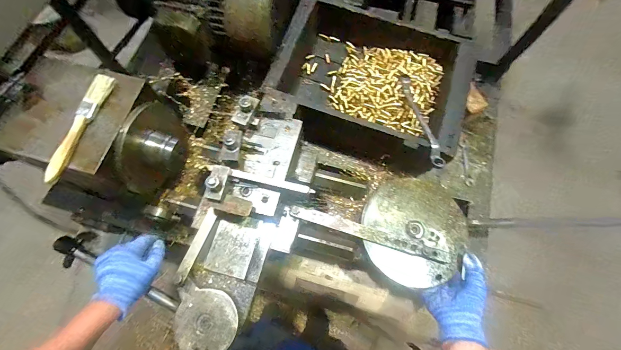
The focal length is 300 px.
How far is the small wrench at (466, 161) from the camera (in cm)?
72.3
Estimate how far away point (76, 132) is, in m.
0.40
